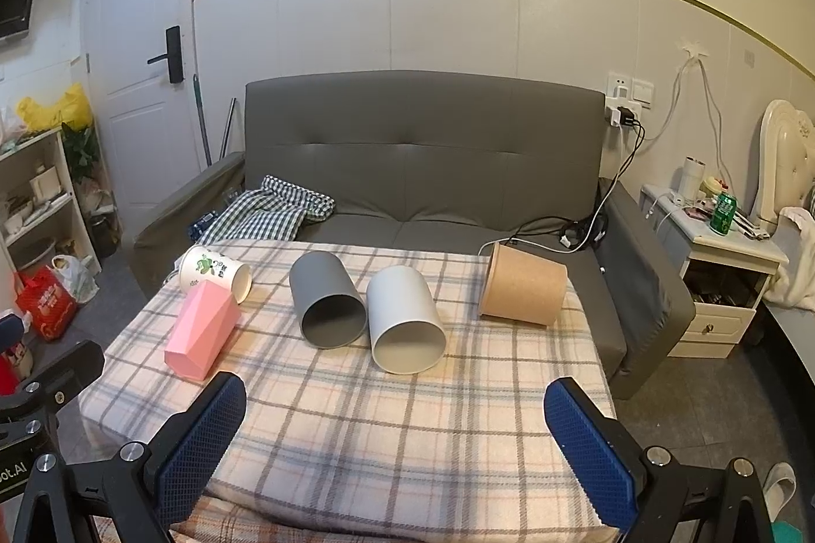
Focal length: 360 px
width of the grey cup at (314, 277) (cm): 6
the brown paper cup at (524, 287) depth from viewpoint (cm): 35
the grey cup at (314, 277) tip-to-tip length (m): 0.11
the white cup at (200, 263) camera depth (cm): 40
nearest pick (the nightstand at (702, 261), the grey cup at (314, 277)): grey cup
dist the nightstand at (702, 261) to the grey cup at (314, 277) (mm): 1046
